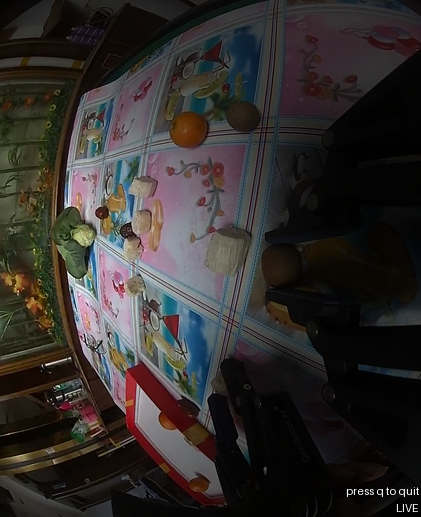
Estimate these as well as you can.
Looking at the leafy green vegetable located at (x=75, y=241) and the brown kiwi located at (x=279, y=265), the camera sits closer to the brown kiwi.
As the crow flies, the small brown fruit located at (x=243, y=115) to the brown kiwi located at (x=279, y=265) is 9.5 cm.
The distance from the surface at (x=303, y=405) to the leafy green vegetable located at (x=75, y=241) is 39.2 cm.
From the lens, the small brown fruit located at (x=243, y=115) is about 11.2 cm away.
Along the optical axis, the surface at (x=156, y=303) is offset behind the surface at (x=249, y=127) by 10.6 cm.
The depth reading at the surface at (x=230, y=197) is 14.6 cm.
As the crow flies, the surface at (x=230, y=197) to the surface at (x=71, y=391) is 191.9 cm.
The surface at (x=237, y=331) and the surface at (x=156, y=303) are 10.5 cm apart.
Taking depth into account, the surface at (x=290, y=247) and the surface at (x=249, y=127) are 8.2 cm apart.
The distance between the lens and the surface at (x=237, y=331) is 15.5 cm.
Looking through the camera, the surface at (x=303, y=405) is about 11.9 cm away.
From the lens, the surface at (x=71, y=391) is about 120.8 cm away.
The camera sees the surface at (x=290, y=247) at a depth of 10.9 cm.
